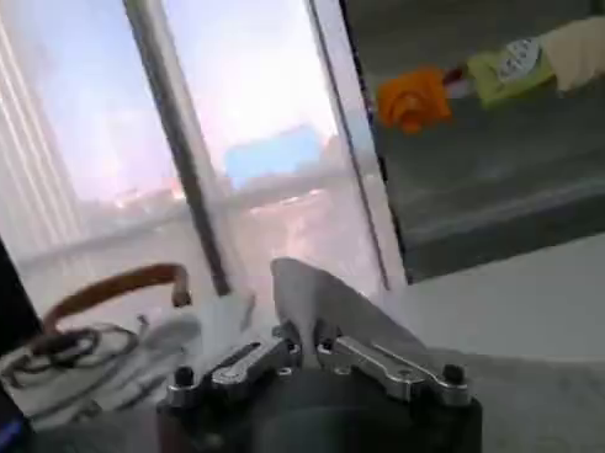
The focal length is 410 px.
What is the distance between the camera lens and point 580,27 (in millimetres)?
1089

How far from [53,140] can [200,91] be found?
2.271 ft

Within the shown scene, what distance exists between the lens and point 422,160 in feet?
4.91

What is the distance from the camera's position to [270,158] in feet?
5.66

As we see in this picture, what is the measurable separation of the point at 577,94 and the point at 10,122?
2248 millimetres

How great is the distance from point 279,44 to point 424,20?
55.4cm

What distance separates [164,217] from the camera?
179.1 centimetres

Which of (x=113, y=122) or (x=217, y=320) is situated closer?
(x=217, y=320)

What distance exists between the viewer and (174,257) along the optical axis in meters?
1.82

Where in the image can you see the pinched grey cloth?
[311, 302]

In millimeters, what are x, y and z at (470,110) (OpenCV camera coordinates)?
(589, -412, 1470)

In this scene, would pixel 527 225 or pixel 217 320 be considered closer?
pixel 217 320

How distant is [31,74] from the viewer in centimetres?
166.3

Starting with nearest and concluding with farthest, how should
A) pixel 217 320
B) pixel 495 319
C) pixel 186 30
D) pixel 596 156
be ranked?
pixel 495 319, pixel 217 320, pixel 596 156, pixel 186 30

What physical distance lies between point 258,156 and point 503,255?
1.03 meters

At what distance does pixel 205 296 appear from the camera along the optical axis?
1849mm

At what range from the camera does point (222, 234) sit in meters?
1.80

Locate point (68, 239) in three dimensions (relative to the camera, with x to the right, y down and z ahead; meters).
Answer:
(-1.079, 0.059, 1.798)
